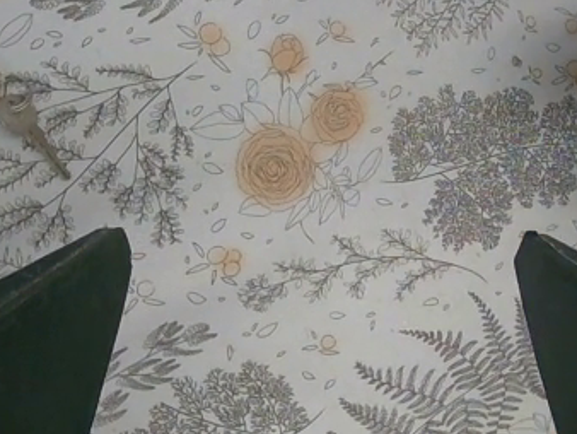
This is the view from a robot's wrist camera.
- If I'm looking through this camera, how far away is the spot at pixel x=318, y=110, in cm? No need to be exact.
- 33 cm.
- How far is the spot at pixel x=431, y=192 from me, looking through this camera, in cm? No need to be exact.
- 35 cm.
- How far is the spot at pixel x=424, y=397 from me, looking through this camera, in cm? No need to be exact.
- 36 cm.
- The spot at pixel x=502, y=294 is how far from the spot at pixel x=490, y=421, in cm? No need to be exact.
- 7 cm.
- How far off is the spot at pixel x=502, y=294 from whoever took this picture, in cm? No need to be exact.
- 36 cm.
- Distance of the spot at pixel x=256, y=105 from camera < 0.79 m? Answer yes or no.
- Yes.
